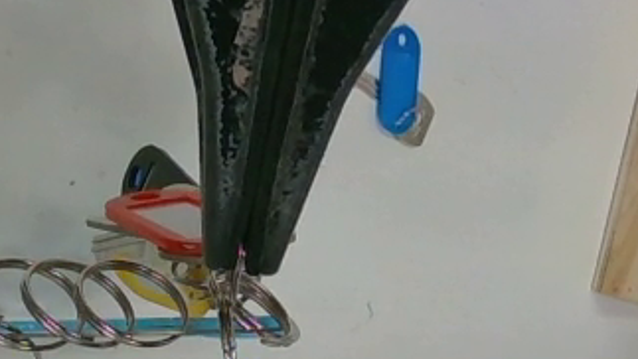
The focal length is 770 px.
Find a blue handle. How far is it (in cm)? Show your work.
Location: (399, 52)
Opposite edges: (395, 135), (403, 24)
Apparent size = sqrt((403 - 395)**2 + (135 - 24)**2) = 111 px
True size ~ 5.0 cm
Distance = focal length * true size / apparent size = 770 * 5.0 / 111 = 34.7 cm
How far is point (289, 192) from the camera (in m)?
0.111
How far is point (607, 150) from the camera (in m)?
0.460
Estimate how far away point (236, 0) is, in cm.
8.7
